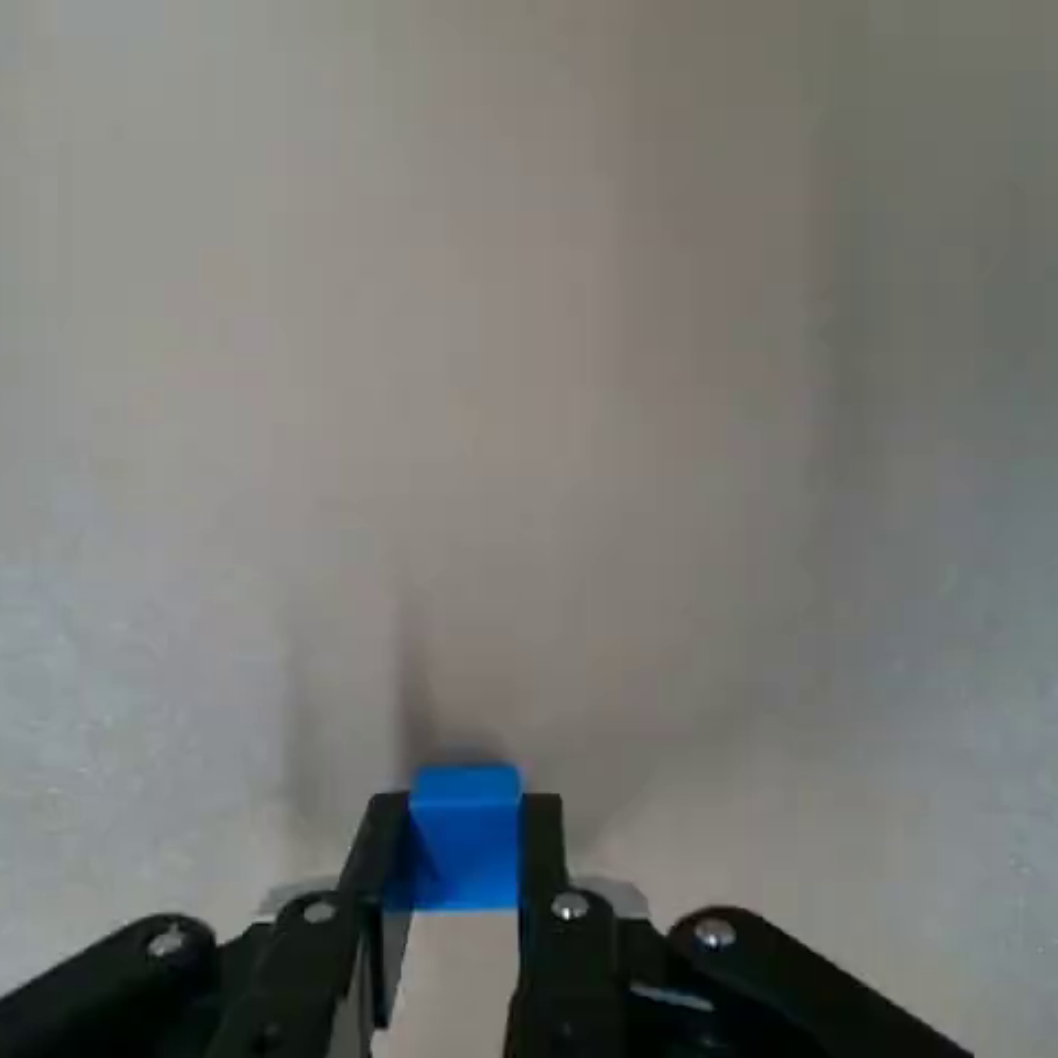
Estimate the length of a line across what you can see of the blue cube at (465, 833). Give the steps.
Physical span ≈ 2.4 cm
Endpoints: (465, 765), (465, 909)
Span in the image = 909 - 765 = 144 px
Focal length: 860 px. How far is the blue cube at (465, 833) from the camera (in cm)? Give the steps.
Distance from the camera = focal length · physical span / span in the image = 860 · 2.4 / 144 = 14.3 cm
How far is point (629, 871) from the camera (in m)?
0.173
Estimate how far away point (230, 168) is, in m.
0.164
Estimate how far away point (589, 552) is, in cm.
17.1
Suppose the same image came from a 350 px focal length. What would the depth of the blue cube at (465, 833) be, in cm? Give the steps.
Distance from the camera = focal length · physical span / span in the image = 350 · 2.4 / 144 = 5.8 cm
